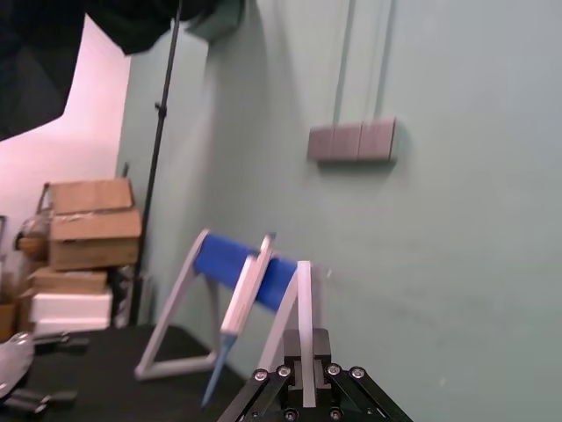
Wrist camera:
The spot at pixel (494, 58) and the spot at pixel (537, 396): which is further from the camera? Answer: the spot at pixel (494, 58)
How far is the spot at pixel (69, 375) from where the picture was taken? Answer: 581 mm
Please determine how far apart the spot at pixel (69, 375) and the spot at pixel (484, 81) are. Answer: 918 mm
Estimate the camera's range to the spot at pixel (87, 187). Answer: 1727 mm
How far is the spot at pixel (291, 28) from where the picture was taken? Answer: 1112 mm
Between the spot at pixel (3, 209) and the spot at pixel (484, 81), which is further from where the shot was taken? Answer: the spot at pixel (3, 209)
